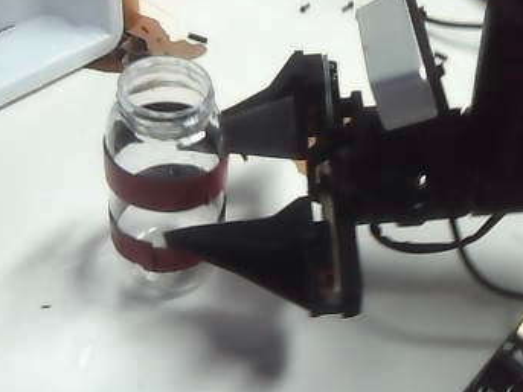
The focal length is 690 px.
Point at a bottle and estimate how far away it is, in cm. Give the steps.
Pixel: (165, 156)
Endpoints: (107, 177), (226, 177)
Size in pixels = 226 - 107 = 119 px
True size: about 5.9 cm
Distance = focal length * true size / size in pixels = 690 * 5.9 / 119 = 34.2 cm
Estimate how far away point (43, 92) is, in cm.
51.0
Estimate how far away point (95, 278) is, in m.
0.412
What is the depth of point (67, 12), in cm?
52.7
